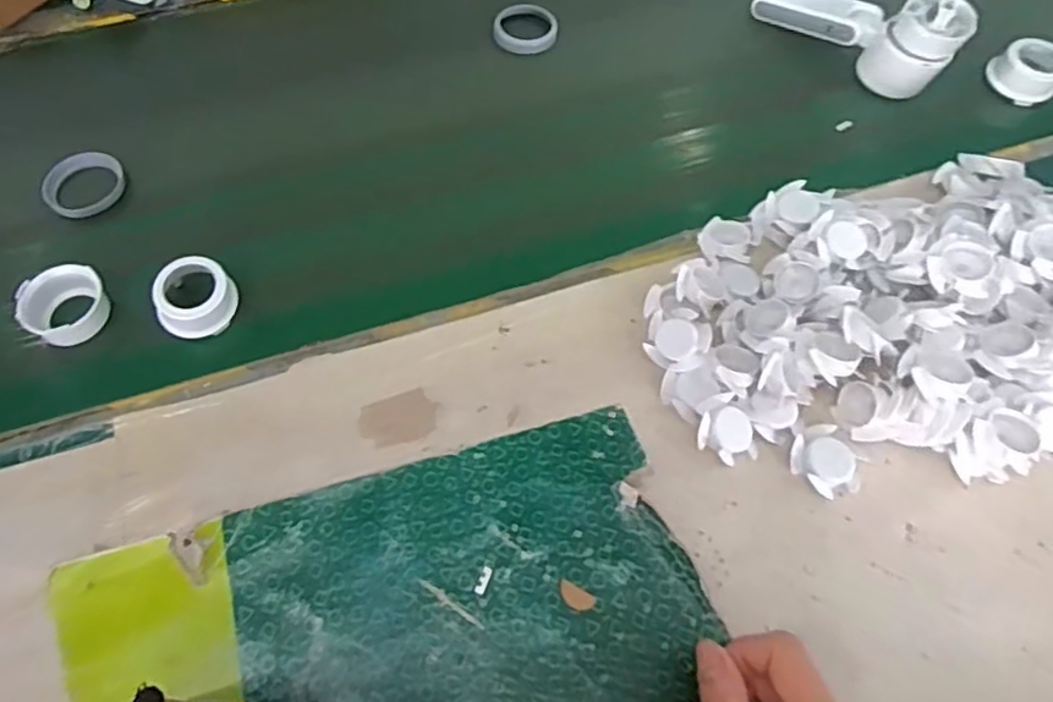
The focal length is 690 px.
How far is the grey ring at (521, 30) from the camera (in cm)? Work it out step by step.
Endpoints: (492, 29), (558, 29)
Real size: about 6.4 cm
Apparent size = 558 - 492 = 66 px
Depth = focal length * real size / apparent size = 690 * 6.4 / 66 = 66.9 cm
